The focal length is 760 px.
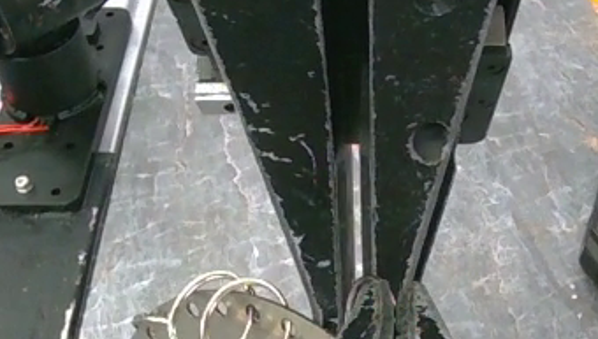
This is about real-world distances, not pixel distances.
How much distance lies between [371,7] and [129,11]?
0.54 m

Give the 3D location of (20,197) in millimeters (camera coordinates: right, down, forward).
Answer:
(-171, 19, 502)

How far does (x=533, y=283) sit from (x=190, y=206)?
223 mm

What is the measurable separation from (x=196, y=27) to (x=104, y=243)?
353 millimetres

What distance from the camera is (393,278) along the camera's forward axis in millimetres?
159

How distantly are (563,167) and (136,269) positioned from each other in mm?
289

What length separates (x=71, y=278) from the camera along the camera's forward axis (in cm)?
47.0

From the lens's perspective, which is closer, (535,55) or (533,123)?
(533,123)

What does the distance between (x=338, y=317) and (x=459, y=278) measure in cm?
30.2

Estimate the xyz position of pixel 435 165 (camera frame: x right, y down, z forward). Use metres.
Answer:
(0.027, -0.001, 0.148)

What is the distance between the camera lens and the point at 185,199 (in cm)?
50.7

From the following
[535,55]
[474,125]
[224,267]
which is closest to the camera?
[474,125]

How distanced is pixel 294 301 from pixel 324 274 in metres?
0.29

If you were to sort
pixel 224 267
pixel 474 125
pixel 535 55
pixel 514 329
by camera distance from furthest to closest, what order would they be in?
pixel 535 55
pixel 224 267
pixel 514 329
pixel 474 125

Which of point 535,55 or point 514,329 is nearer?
point 514,329

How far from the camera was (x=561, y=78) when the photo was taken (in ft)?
1.86

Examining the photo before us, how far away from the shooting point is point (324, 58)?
0.448 feet

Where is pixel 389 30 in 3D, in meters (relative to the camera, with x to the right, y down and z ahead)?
(0.015, -0.023, 0.127)

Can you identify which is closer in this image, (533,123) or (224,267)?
(224,267)

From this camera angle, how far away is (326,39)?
13.8 cm

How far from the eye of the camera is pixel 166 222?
1.629ft

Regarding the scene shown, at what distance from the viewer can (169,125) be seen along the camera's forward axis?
55.3 cm

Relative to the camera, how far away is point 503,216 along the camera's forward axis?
484mm
